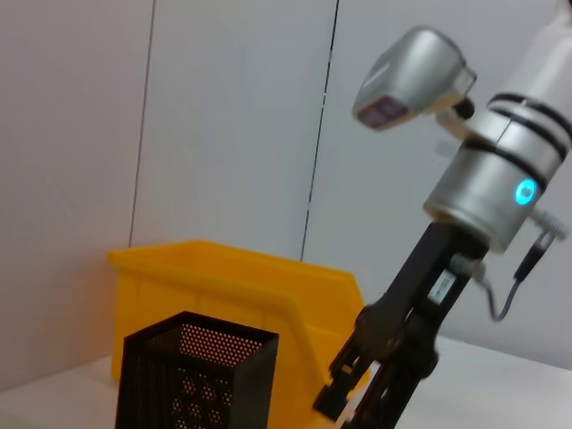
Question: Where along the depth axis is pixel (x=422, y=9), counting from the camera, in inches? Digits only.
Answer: 34.2

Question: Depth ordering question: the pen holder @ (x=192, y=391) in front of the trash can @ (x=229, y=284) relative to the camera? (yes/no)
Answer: yes

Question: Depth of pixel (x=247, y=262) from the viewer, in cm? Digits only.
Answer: 60.1

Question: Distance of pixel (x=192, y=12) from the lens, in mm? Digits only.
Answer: 623

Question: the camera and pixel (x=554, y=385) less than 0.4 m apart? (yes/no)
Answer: no

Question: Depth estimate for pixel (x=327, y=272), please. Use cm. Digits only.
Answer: 56.6

